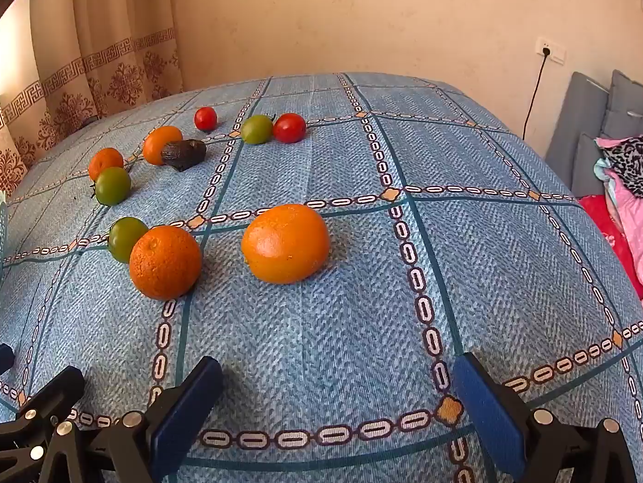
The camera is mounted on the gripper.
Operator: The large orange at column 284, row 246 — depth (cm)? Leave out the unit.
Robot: 11.8
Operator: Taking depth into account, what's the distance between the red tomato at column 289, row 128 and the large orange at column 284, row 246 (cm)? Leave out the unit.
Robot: 14.6
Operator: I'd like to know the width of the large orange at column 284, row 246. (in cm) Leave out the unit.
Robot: 3.9
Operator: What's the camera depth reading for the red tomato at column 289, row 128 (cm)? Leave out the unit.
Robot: 21.1
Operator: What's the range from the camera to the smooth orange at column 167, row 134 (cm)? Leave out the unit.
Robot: 20.0
